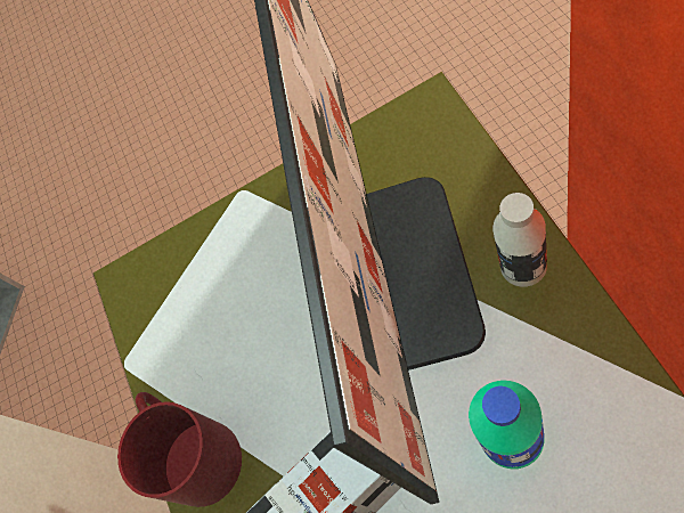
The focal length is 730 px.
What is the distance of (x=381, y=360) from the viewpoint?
0.546m

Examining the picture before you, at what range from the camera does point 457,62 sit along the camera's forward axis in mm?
2015

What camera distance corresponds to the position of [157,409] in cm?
73.8

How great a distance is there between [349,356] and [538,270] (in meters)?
0.378

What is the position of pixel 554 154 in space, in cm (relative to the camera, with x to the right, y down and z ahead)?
(53.5, -25.7, 182.6)

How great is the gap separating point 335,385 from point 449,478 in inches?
15.40

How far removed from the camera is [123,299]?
2.982 ft

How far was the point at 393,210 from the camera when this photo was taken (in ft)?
2.773

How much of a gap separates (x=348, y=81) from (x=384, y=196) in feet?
4.296

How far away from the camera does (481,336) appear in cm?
75.9

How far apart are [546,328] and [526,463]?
14.2 cm

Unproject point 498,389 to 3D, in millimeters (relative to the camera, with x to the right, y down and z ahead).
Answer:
(128, 108, 595)

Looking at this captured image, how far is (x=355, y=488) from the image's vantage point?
64.7cm

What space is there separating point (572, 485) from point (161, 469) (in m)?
0.425

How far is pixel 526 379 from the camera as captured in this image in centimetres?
74.0

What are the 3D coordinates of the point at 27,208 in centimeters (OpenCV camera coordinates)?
(-96.7, -14.9, 222.6)

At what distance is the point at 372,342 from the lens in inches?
20.79
